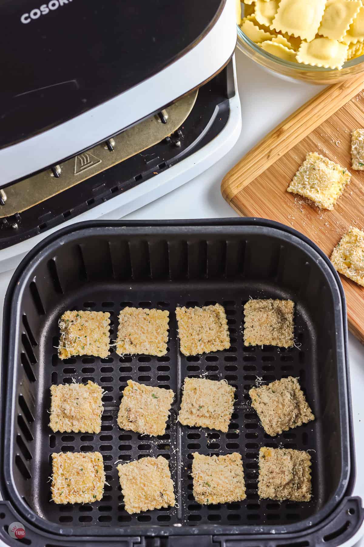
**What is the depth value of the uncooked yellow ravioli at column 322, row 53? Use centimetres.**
About 78.4 centimetres.

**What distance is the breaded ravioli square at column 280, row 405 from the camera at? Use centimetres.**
About 73.8 centimetres.

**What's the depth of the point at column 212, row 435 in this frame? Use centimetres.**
About 73.9 centimetres.

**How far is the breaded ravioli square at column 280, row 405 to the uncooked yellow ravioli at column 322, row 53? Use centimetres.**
About 28.6 centimetres.

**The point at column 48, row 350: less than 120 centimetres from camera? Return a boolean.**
True

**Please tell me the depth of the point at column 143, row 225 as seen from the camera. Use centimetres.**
About 72.1 centimetres.

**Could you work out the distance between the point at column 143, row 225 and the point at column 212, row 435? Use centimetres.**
About 16.9 centimetres.

